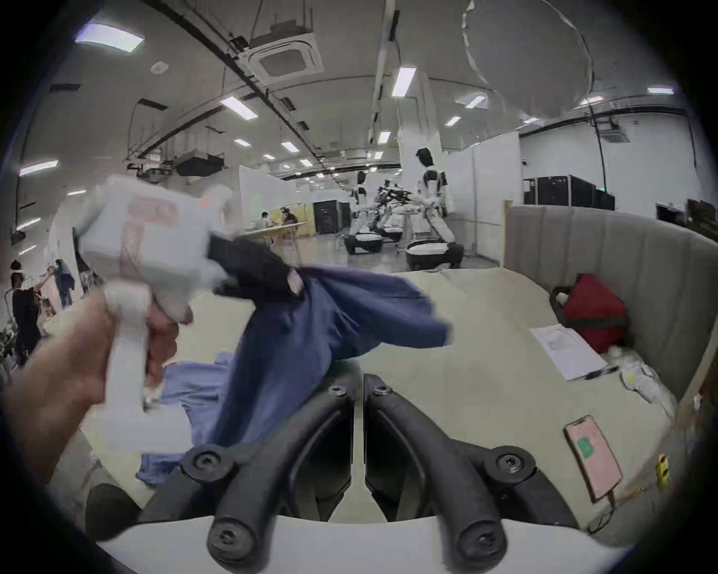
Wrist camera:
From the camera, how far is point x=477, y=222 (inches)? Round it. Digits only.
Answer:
114
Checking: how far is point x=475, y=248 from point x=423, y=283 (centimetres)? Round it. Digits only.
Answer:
276
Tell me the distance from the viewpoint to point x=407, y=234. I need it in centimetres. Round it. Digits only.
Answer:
442
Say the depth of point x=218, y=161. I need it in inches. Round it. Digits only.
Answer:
210
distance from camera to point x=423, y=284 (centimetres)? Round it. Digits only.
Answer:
90
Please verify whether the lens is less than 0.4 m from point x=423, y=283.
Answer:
no
